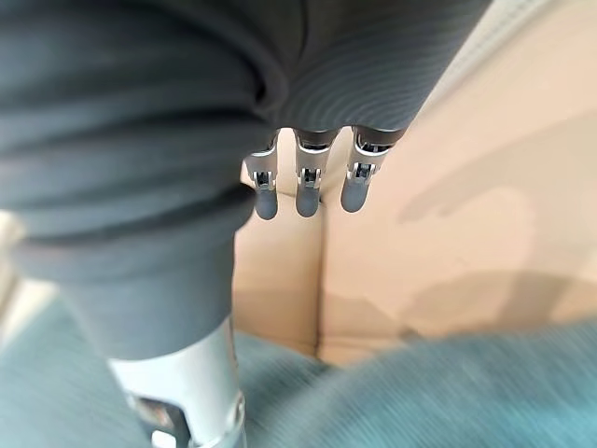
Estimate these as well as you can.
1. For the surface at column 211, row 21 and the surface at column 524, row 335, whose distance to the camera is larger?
the surface at column 524, row 335
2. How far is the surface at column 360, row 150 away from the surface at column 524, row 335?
around 9.8 centimetres
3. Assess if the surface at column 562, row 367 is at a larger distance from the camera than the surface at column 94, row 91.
yes
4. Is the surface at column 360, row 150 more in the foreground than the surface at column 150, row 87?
no
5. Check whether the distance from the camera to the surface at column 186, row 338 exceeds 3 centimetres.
yes
